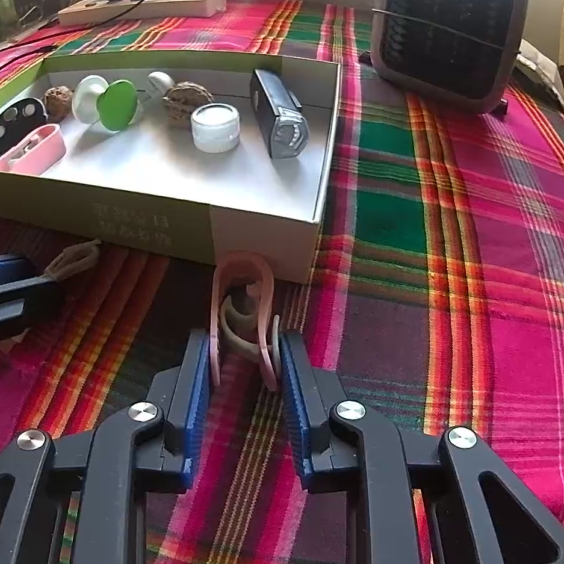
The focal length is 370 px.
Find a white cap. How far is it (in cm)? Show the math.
Pixel: (215, 124)
Edge pixels: (191, 129), (239, 126)
Span in the image = sqrt((239 - 191)^2 + (129 - 126)^2) = 48 px
Real span: about 2.6 cm
Distance from the camera = focal length * real span / span in the image = 370 * 2.6 / 48 = 20.0 cm
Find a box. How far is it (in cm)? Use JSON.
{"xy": [118, 200], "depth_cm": 13.5}
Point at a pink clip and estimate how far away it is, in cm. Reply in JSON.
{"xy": [41, 148], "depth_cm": 18.8}
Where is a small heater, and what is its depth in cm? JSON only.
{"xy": [449, 5], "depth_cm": 18.8}
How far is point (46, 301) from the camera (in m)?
0.12
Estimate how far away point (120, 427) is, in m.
0.07
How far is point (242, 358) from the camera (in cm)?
12.8
